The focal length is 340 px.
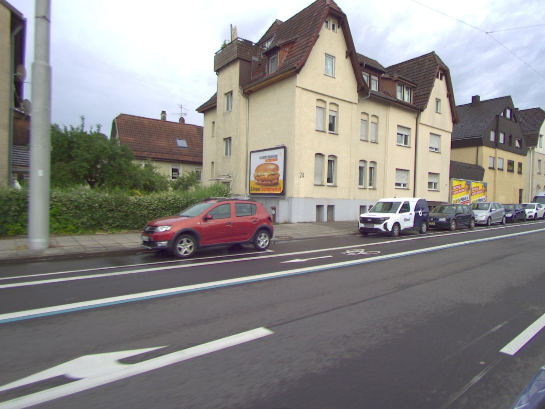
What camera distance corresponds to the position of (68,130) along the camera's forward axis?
14852 mm

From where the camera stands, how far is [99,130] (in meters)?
14.9

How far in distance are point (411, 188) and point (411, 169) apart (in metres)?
1.44

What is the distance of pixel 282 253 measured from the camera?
10000mm

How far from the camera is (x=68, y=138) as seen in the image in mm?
14611

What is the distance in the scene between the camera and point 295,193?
19.2 meters

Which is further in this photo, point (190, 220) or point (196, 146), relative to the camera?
point (196, 146)

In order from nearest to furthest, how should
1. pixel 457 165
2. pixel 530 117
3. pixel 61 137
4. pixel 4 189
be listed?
pixel 4 189 < pixel 61 137 < pixel 457 165 < pixel 530 117

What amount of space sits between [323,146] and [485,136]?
76.4ft

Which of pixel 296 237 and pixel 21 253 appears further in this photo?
pixel 296 237

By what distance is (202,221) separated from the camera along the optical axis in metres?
9.47

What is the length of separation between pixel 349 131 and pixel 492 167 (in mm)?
22924

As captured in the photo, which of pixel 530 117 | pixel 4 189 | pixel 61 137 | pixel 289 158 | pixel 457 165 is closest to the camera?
pixel 4 189

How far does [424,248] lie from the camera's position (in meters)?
11.1

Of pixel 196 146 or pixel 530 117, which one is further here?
pixel 530 117

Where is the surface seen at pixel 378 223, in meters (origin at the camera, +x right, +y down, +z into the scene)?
(4.73, 0.81, 14.96)

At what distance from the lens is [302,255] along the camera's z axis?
32.2 feet

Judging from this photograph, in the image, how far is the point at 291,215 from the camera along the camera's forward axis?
19052 mm

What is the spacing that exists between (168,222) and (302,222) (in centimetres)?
1135

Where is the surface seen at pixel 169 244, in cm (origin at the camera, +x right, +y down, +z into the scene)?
(-268, 100, 886)

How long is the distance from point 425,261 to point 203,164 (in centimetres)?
2278

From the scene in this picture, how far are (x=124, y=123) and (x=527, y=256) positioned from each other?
115 feet

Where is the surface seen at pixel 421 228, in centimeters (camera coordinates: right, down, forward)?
(720, 110, 1621)
